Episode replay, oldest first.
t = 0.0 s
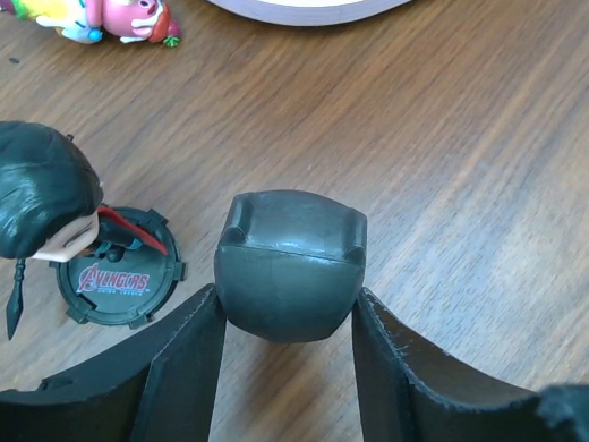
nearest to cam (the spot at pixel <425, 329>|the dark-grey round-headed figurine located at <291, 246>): The dark-grey round-headed figurine located at <291, 246>
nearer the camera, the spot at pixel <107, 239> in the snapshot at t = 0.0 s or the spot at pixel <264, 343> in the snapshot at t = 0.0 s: The spot at pixel <107, 239> in the snapshot at t = 0.0 s
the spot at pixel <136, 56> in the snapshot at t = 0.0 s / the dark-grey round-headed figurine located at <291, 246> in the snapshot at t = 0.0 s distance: 6.5 inches
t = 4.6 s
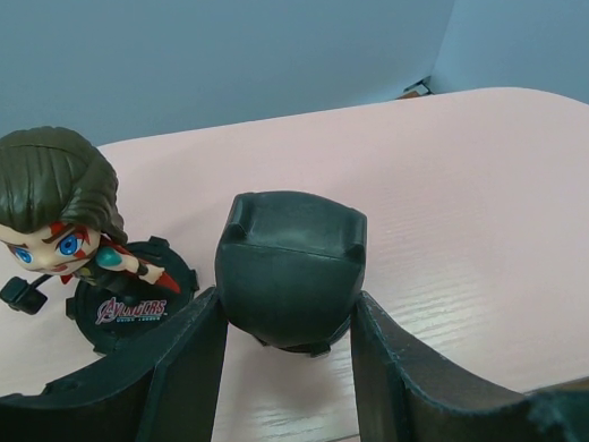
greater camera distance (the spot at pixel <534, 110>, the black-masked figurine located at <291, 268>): The spot at pixel <534, 110>
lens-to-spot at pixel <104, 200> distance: 5.8 inches
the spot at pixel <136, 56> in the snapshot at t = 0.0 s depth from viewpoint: 8.9 inches
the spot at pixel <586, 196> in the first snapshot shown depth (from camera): 8.5 inches
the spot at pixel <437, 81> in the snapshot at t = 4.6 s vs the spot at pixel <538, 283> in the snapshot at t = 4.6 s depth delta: 23.9 inches
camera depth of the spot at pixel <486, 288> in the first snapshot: 8.1 inches
